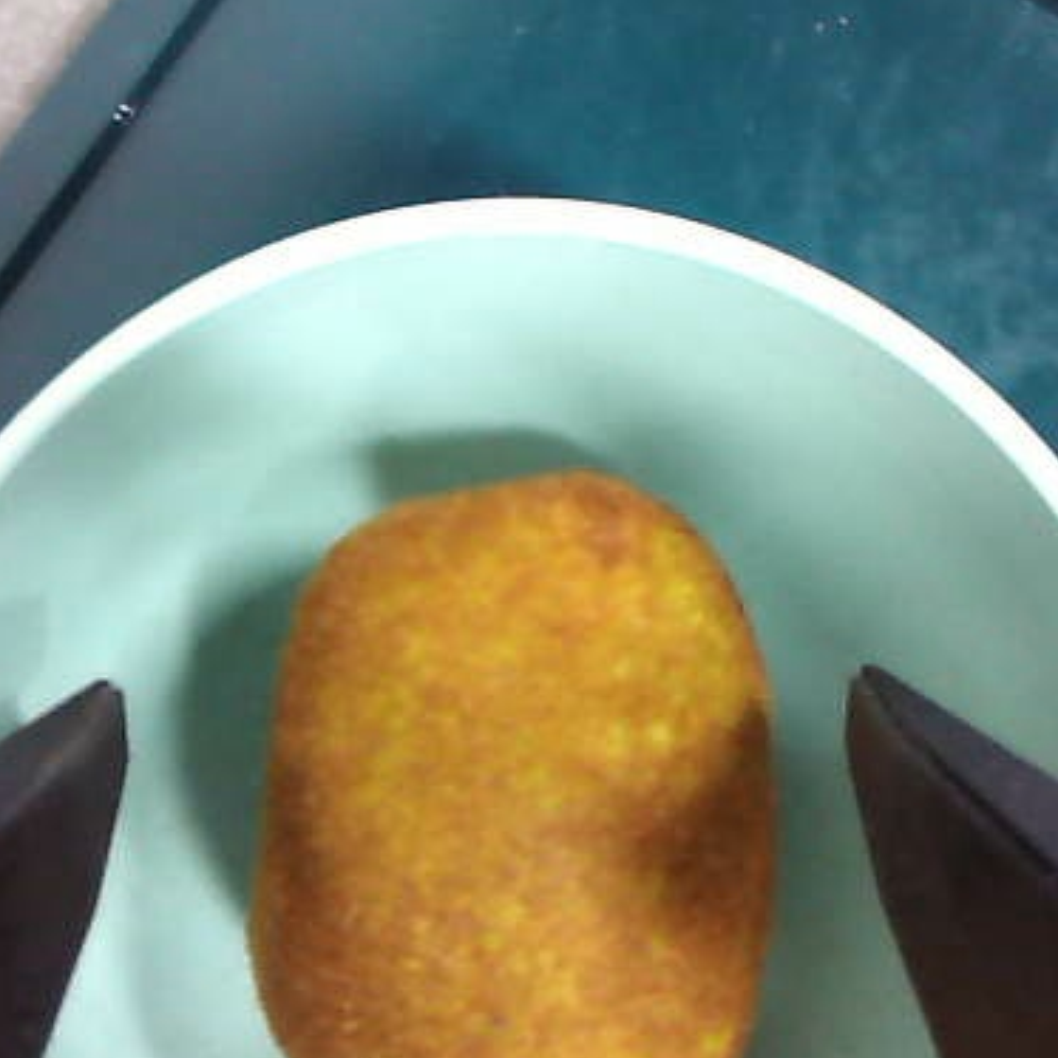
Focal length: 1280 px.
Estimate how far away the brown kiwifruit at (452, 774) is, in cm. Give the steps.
Real size: about 5.1 cm
Edge pixels: (265, 774), (772, 774)
Size in the image = 772 - 265 = 507 px
Distance from the camera = focal length * real size / size in the image = 1280 * 5.1 / 507 = 12.9 cm
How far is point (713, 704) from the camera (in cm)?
12.8
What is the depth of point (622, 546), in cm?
13.2
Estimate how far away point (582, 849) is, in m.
0.120
